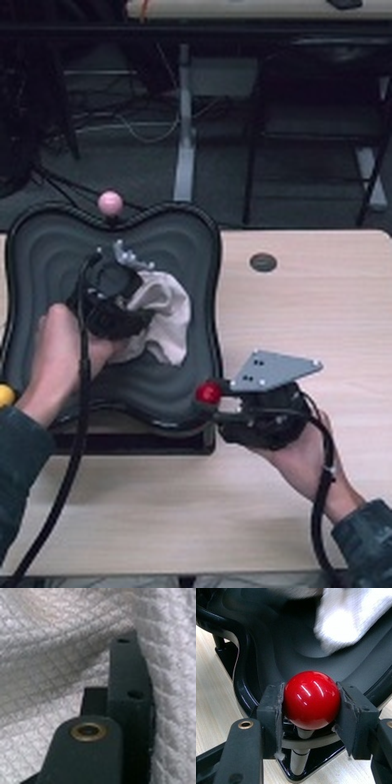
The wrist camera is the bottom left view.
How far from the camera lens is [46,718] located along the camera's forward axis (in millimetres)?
164

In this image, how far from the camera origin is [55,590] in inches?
5.93

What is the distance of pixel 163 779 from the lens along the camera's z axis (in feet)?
0.25

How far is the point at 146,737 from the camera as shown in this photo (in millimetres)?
83

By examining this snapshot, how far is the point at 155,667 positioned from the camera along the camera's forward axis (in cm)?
8.8

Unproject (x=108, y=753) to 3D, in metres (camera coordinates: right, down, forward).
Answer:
(0.002, 0.011, 0.070)

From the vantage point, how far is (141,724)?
0.08 meters

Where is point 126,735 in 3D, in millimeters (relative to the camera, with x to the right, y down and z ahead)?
(6, 9, 84)

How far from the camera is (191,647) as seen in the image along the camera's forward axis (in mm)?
85

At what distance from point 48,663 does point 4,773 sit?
4.2 cm

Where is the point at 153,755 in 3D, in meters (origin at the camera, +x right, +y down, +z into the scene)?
(0.011, 0.013, 0.082)

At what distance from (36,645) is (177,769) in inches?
3.18

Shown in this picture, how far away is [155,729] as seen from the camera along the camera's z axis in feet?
0.27

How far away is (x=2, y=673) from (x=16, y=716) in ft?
0.07

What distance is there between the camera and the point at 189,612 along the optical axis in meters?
0.09
